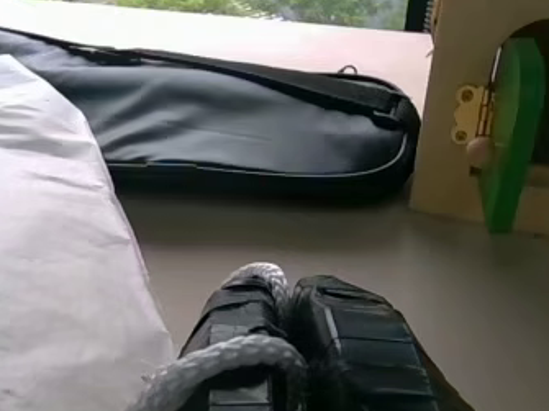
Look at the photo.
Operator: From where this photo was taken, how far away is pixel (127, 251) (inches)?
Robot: 9.2 in
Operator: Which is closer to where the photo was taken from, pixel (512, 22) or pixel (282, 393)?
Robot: Pixel (282, 393)
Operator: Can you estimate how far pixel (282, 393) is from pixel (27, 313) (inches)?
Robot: 5.5 in
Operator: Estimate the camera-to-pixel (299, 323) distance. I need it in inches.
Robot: 3.2 in
